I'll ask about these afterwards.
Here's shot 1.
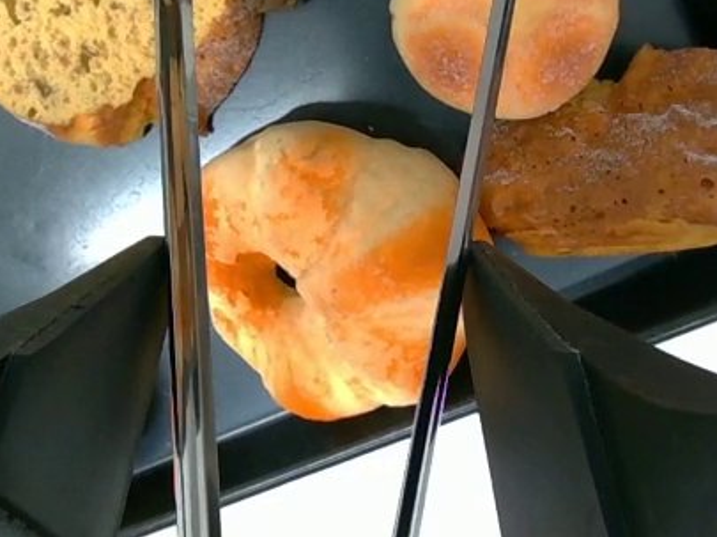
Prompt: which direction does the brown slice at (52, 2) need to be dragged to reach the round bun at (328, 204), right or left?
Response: Right

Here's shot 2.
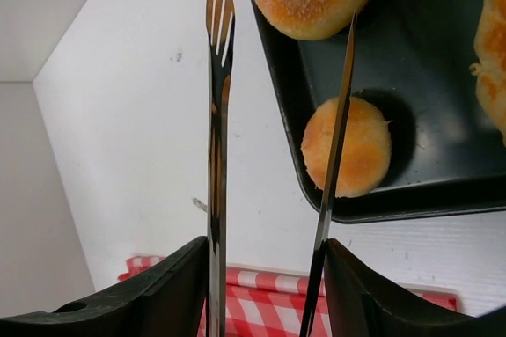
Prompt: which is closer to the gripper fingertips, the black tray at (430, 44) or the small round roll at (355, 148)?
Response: The small round roll

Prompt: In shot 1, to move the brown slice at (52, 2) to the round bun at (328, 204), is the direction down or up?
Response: Down

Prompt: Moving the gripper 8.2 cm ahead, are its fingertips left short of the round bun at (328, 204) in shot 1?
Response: No

